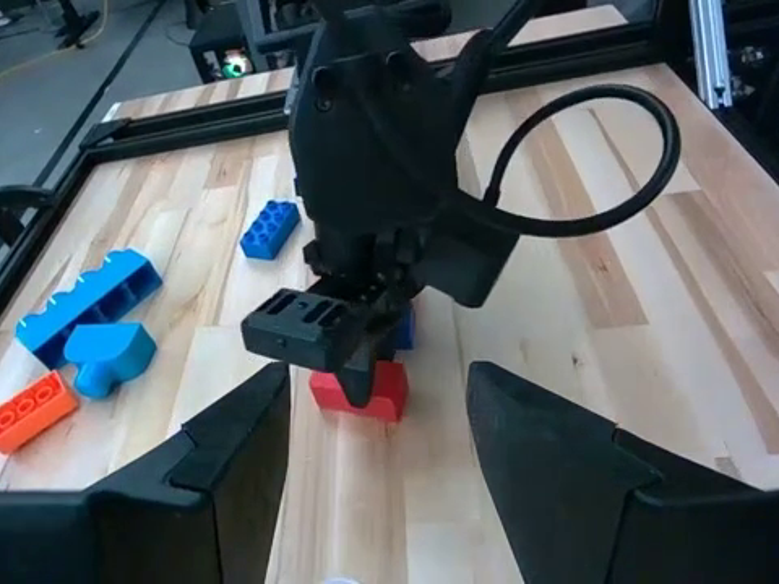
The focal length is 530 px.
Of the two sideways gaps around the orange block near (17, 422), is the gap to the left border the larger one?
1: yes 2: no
2
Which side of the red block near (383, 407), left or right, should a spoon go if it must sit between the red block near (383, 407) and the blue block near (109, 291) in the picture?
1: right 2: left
2
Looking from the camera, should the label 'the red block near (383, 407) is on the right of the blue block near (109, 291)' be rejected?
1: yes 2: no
2
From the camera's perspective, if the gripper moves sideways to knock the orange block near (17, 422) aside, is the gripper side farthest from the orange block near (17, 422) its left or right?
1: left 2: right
2
